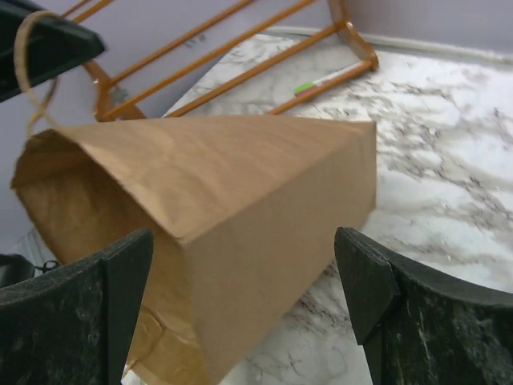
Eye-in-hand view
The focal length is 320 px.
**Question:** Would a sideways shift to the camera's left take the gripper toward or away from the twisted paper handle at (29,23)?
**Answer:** toward

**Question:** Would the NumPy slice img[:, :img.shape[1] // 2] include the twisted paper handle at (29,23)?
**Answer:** yes

